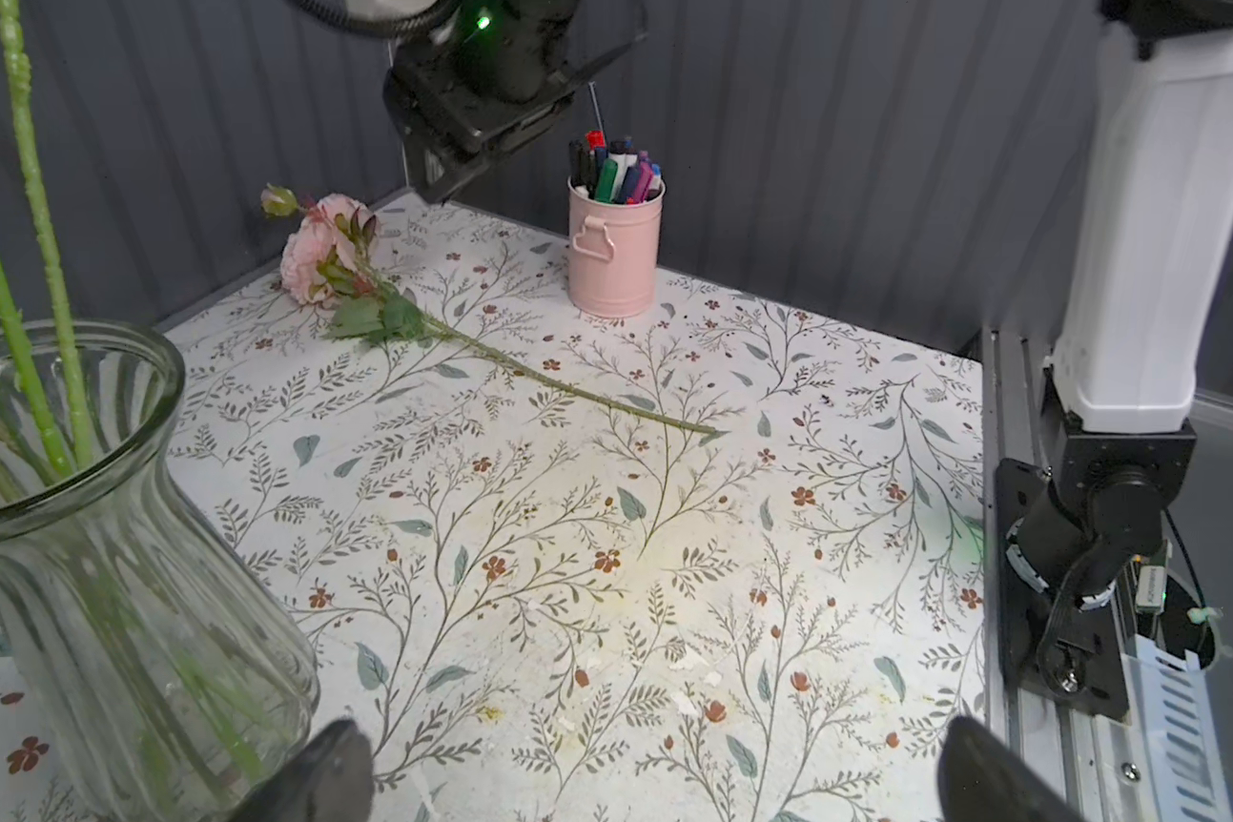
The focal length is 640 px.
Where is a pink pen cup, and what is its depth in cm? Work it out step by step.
Position in the image: (613, 233)
Endpoints: (606, 318), (614, 205)
Apparent size = √((614 - 606)² + (318 - 205)²) = 113 px
Physical size ≈ 10.7 cm
Distance = focal length × physical size / apparent size = 640 × 10.7 / 113 = 60.6 cm
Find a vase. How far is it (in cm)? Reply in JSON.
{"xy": [168, 666], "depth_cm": 24.7}
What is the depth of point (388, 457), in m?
0.490
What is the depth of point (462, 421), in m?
0.526
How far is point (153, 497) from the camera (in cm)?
22.9
